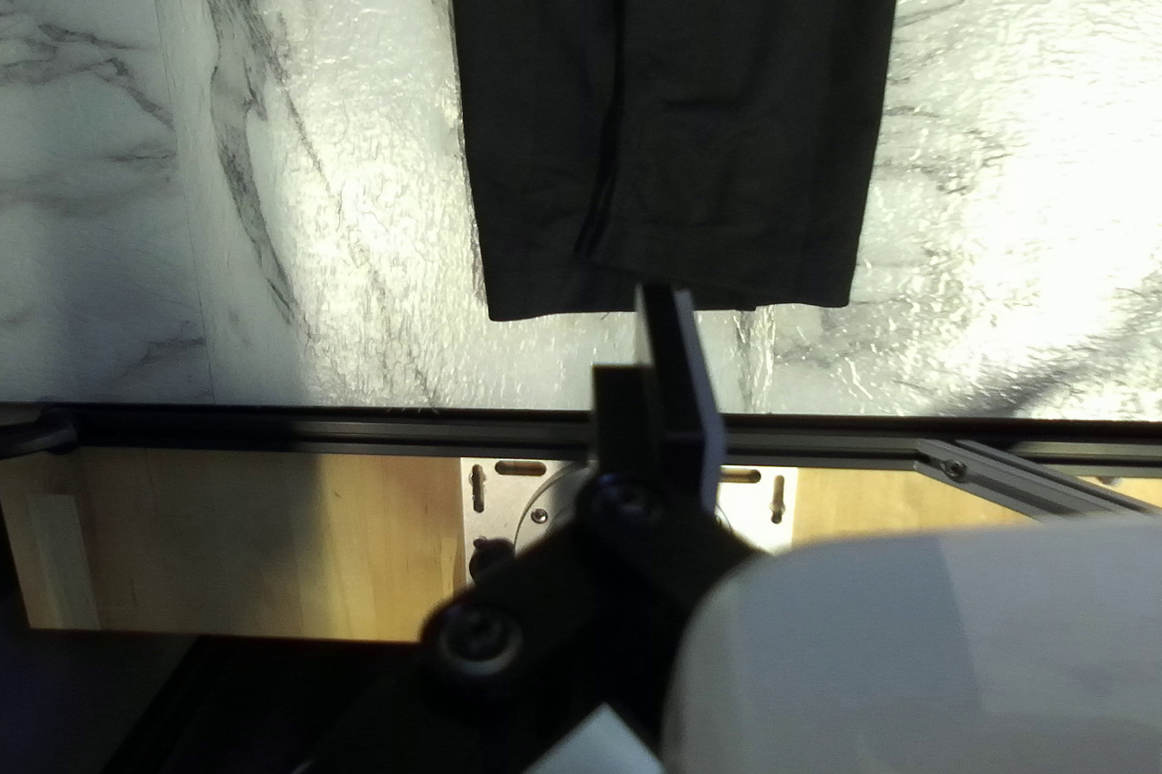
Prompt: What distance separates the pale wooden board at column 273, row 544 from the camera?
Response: approximately 57.3 centimeters

